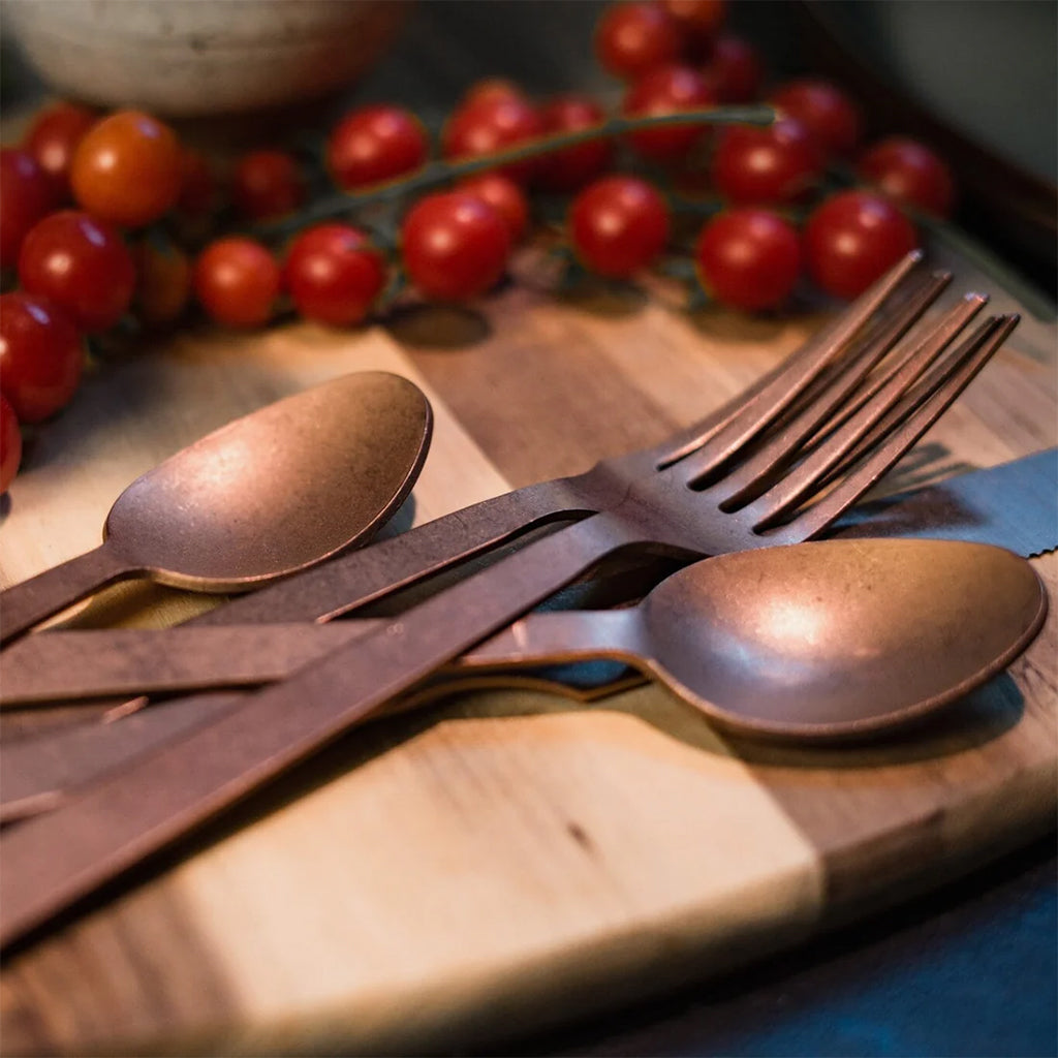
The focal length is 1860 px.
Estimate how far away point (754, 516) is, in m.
0.315
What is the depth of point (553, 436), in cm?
35.5
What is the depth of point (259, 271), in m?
0.379
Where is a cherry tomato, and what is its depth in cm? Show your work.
Pixel: (79, 268)
Endpoints: (36, 225), (124, 311)
Apparent size = √((124 − 36)² + (311 − 225)²) = 123 px
Real size ≈ 2.4 cm
Depth = focal length × real size ÷ apparent size = 1860 × 2.4 ÷ 123 = 36.3 cm
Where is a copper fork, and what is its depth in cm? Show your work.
Pixel: (589, 489)
Endpoints: (192, 621), (950, 277)
Apparent size = √((950 − 192)² + (621 − 277)²) = 832 px
Real size ≈ 14.1 cm
Depth = focal length × real size ÷ apparent size = 1860 × 14.1 ÷ 832 = 31.5 cm
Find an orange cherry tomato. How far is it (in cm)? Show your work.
Pixel: (127, 169)
Endpoints: (100, 218), (155, 119)
Apparent size = √((155 − 100)² + (218 − 119)²) = 113 px
Real size ≈ 2.3 cm
Depth = focal length × real size ÷ apparent size = 1860 × 2.3 ÷ 113 = 37.9 cm
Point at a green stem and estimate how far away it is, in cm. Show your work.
Pixel: (509, 156)
Endpoints: (259, 227), (772, 109)
Apparent size = √((772 − 259)² + (227 − 109)²) = 526 px
Real size ≈ 11.3 cm
Depth = focal length × real size ÷ apparent size = 1860 × 11.3 ÷ 526 = 40.0 cm
